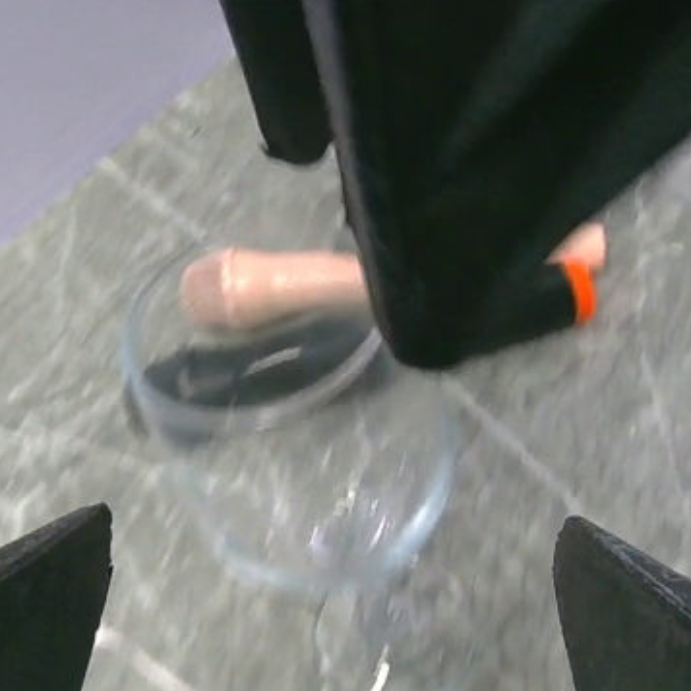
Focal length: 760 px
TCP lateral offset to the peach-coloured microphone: 6.5 cm to the left
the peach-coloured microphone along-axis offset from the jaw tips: 24.3 cm
